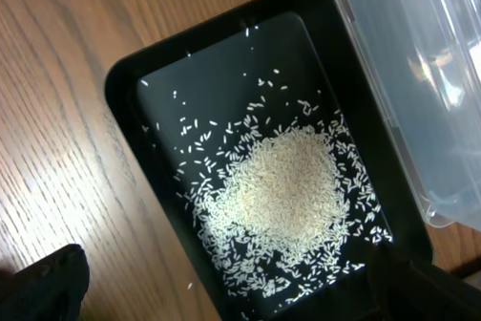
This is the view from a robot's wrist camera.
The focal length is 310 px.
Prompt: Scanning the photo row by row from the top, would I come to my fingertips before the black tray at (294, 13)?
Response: no

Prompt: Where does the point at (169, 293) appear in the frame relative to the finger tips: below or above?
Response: below

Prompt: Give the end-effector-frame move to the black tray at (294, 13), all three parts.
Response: 2.3 inches right, 2.4 inches up, 8.6 inches forward

